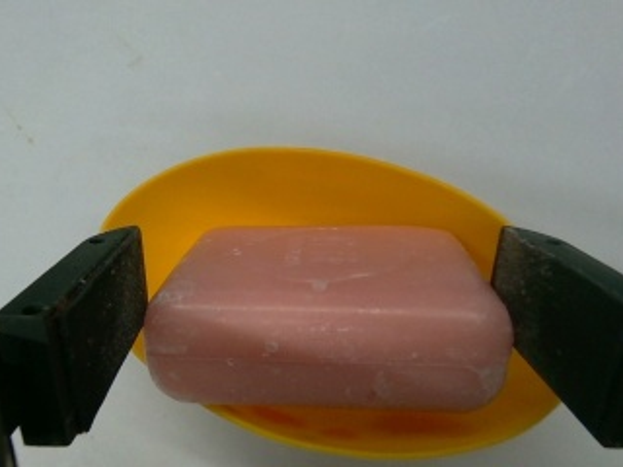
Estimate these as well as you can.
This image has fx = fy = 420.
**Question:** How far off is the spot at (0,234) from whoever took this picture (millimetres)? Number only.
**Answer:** 196

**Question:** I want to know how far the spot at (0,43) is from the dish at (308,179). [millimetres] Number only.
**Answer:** 251

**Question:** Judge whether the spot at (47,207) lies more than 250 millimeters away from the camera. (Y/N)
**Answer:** N

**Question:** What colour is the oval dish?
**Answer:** The oval dish is yellow-orange.

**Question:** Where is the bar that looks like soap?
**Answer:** It is between the gripper's two fingers, over the oval dish.

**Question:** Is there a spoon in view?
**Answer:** No, there isn't.

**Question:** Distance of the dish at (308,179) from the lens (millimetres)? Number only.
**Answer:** 129

